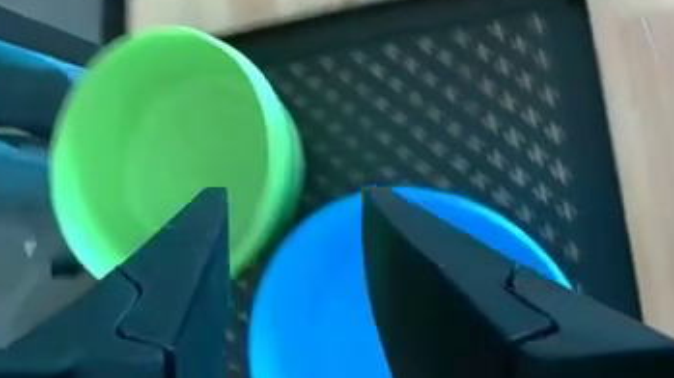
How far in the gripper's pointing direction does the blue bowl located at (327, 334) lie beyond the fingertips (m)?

0.121 meters

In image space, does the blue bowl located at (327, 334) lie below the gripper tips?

Yes

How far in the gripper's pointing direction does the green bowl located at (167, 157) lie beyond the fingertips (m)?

0.206 meters

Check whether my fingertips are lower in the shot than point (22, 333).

No

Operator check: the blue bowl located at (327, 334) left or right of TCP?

Right

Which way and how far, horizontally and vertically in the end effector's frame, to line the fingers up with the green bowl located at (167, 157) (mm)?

55 millimeters to the left, 82 millimeters down

